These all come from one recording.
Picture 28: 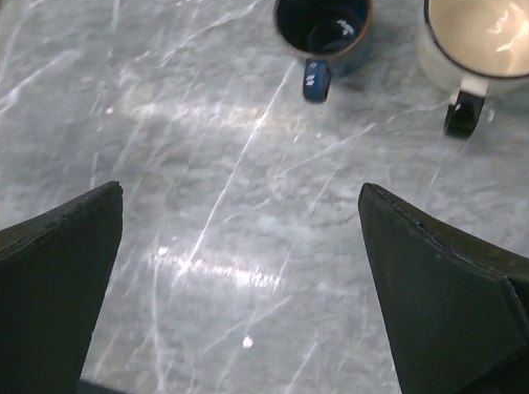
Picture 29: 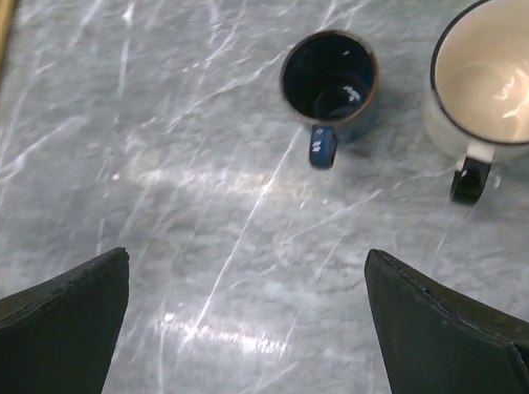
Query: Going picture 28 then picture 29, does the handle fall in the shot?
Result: Yes
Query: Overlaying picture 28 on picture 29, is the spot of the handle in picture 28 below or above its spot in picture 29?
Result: Above
